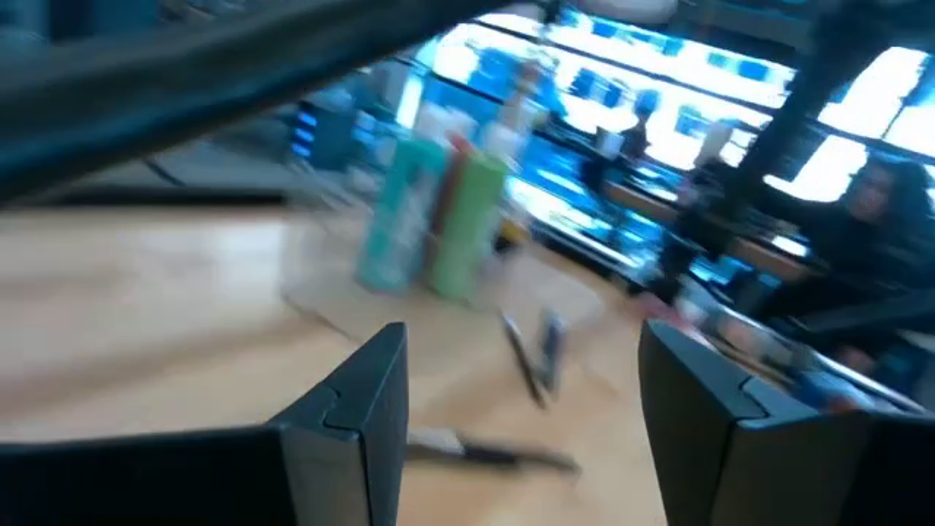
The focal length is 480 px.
The scene depth at the blue bottle near (390, 253) is 42.6 cm.
By my estimate, the green bottle near (472, 219) is 44.2 cm from the camera.
Lengthwise, the green bottle near (472, 219) comes in at around 18.1 cm.
For the blue bottle near (390, 253), the width is 4.7 cm.
The true width of the green bottle near (472, 219) is 4.7 cm.
Measured along its longest side, the blue bottle near (390, 253) is about 17.7 cm.
